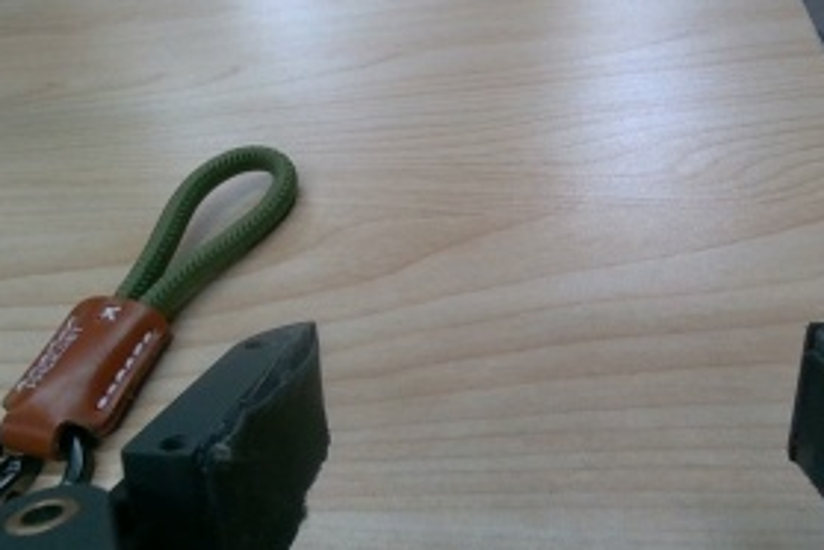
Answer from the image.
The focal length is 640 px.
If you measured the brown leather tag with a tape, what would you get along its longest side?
3.9 cm
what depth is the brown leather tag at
14.0 cm
